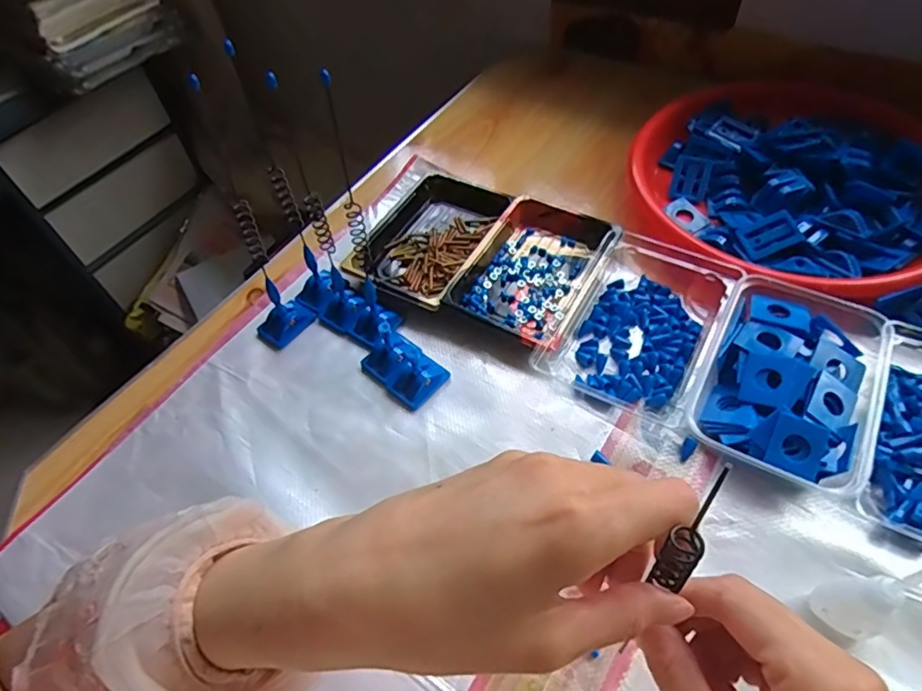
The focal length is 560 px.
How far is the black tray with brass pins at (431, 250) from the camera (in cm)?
54.6
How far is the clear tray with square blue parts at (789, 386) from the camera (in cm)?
41.5
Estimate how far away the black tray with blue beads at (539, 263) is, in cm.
50.7
